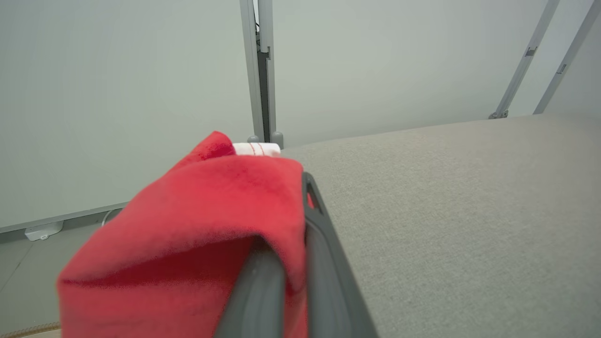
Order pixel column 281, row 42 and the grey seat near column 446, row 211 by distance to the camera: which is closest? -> grey seat near column 446, row 211
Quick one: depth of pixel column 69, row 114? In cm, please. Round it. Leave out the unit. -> 54
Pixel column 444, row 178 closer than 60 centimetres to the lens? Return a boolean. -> True
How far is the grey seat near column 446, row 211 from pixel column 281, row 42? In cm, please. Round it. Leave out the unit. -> 55
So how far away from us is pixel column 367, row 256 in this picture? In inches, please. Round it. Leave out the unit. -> 10
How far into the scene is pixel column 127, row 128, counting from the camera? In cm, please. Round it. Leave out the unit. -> 60
